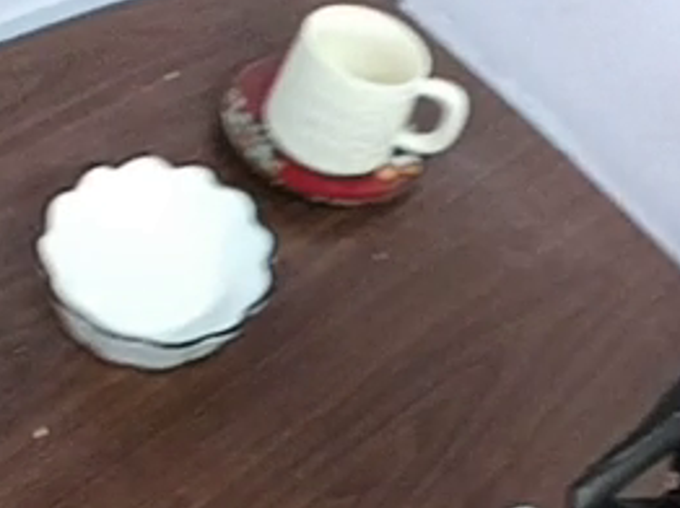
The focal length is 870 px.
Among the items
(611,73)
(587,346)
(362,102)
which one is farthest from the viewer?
(611,73)

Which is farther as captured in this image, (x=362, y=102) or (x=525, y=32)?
(x=525, y=32)

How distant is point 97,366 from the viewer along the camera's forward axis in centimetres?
49.3

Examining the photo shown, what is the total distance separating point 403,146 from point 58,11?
301 millimetres

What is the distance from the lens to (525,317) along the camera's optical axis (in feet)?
2.044

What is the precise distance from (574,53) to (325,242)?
0.349 m

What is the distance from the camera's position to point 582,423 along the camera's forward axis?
22.71 inches

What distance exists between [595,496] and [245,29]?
567 millimetres

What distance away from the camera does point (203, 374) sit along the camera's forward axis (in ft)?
1.674

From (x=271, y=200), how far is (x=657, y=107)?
1.237 ft

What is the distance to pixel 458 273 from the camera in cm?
62.9

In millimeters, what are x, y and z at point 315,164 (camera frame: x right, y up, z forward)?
(-18, 64, 626)

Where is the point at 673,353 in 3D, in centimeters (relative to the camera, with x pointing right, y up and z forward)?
(26.3, -7.5, 65.2)

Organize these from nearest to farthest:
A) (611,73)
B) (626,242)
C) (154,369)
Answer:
(154,369) → (626,242) → (611,73)

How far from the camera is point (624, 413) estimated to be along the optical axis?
0.597 metres

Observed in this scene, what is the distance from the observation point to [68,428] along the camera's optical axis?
0.463 meters

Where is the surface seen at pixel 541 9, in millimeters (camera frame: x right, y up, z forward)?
(183, 239, 805)

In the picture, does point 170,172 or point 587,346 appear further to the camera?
point 587,346

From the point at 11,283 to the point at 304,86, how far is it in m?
0.233

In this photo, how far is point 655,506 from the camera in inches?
10.59

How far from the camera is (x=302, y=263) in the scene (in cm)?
58.8

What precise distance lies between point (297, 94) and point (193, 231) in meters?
0.132

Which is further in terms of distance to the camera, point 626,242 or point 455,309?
point 626,242
